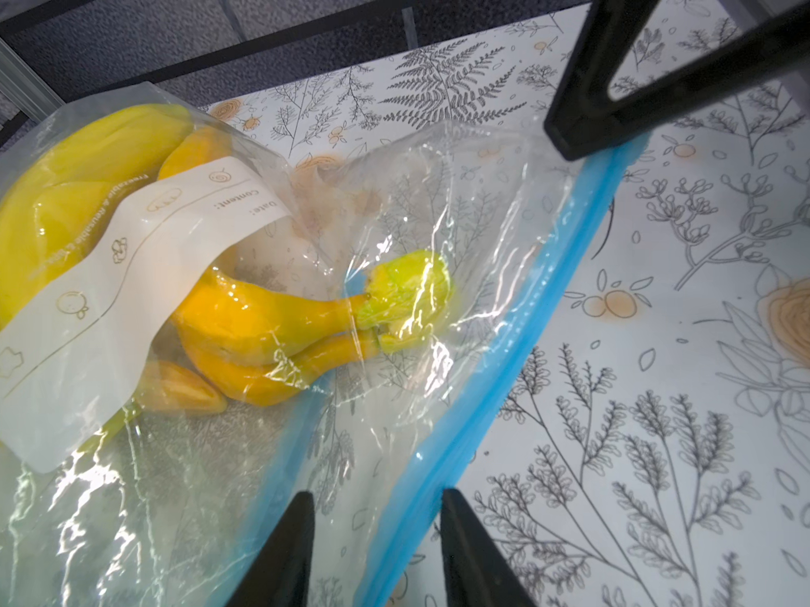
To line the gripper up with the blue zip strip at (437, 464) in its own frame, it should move 2.5 cm to the right and 2.4 cm down.
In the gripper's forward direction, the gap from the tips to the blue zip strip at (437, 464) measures 3.3 cm.
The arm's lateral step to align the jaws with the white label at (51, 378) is 11.1 cm to the left.
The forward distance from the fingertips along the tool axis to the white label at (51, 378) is 3.5 cm.
